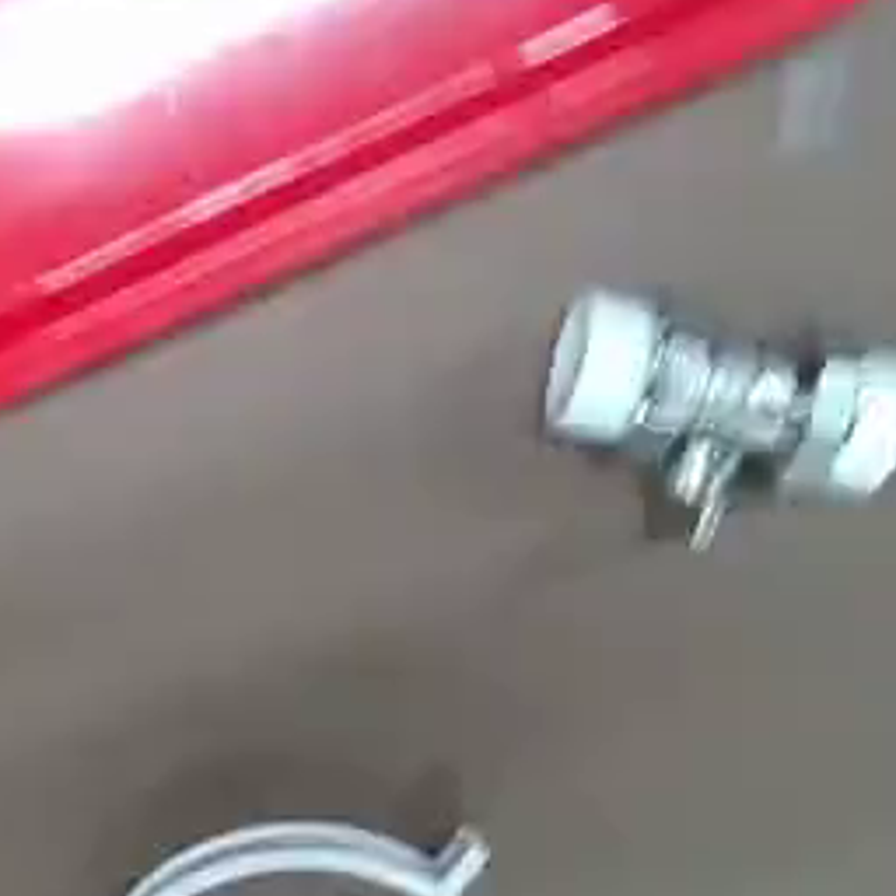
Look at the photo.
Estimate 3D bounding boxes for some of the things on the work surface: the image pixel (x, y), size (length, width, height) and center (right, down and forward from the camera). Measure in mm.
- white round object: [607, 344], [43, 24, 41], [43, -24, 426] mm

